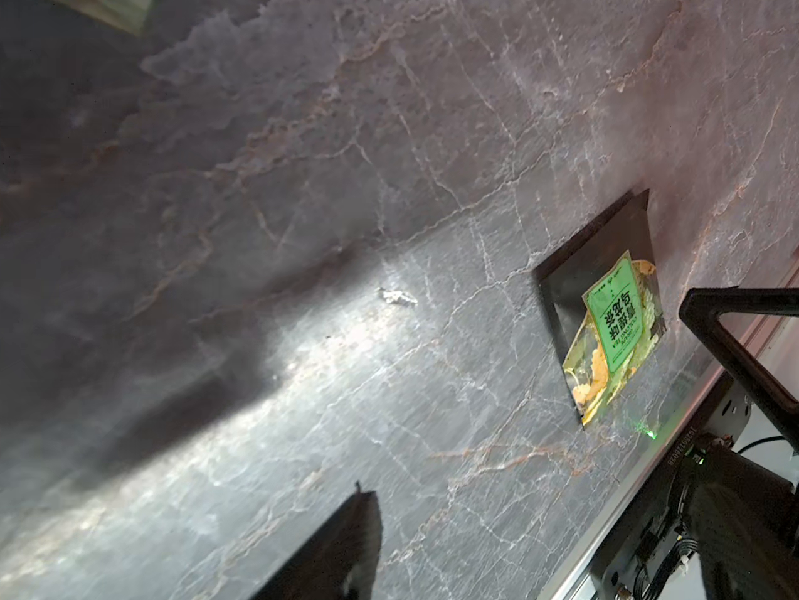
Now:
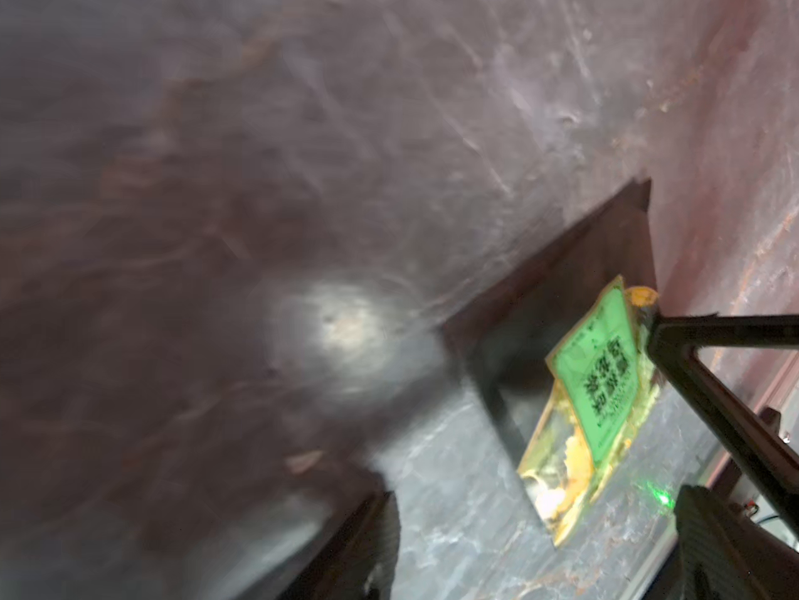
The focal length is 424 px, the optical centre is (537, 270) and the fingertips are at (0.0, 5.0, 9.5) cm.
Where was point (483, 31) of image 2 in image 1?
[495, 35]
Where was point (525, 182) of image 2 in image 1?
[522, 133]
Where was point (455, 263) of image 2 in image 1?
[479, 183]
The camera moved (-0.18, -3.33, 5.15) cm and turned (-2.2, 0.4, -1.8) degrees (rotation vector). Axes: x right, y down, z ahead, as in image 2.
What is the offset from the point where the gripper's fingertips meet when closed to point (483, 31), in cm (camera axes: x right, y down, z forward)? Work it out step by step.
Same point in image 1: (495, 35)
Lens distortion: small, but non-square pixels can throw off triangulation
Depth ≈ 8.4 cm
Right of the camera ≈ -1.1 cm
Down from the camera ≈ -4.4 cm
From the fingertips = (right, down, depth) − fingertips = (-1.1, -4.4, 8.4) − (0.0, 5.0, 9.5) = (-1.1, -9.4, -1.1) cm
Between the fingers? no
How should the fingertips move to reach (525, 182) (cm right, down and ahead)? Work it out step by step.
Same point in image 1: (522, 133)
Lens distortion: small, but non-square pixels can throw off triangulation
Depth ≈ 10.1 cm
Right of the camera = (x − centre x) × depth ÷ focal length = (525 − 537) × 10.1 ÷ 424 = -0.3 cm
Down from the camera = (y − centre y) × depth ÷ focal length = (182 − 270) × 10.1 ÷ 424 = -2.1 cm
From the fingertips = (right, down, depth) − fingertips = (-0.3, -2.1, 10.1) − (0.0, 5.0, 9.5) = (-0.3, -7.1, 0.6) cm
Between the fingers? no
